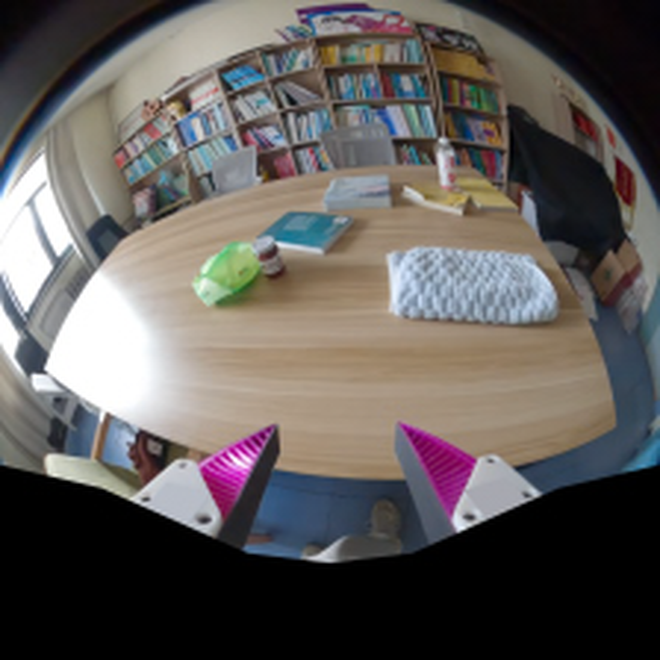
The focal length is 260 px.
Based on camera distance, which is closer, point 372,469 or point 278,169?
point 372,469

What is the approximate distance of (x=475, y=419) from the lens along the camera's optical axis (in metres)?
0.313

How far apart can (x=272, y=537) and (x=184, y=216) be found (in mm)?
1744

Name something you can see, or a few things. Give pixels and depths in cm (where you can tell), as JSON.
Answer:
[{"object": "bookshelf", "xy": [310, 104]}, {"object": "round wooden table", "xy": [296, 369], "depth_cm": 42.9}]

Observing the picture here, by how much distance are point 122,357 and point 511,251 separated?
109.6cm

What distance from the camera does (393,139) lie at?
64.19 inches

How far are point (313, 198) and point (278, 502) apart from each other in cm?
134.7

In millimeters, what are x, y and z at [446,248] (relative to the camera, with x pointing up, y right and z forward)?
(178, 257, 512)

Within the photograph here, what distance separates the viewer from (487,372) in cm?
35.3

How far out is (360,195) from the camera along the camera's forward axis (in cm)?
72.1

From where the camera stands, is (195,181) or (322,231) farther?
(195,181)

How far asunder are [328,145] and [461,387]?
150.0 centimetres

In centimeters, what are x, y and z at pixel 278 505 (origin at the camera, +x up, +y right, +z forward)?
(-85.3, -25.3, 101.6)

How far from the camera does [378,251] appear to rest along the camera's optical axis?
0.589 meters

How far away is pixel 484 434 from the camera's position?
296 millimetres

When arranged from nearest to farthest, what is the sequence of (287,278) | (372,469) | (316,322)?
1. (372,469)
2. (316,322)
3. (287,278)

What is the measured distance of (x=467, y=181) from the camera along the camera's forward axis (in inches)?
30.81

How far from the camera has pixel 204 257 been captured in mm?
762
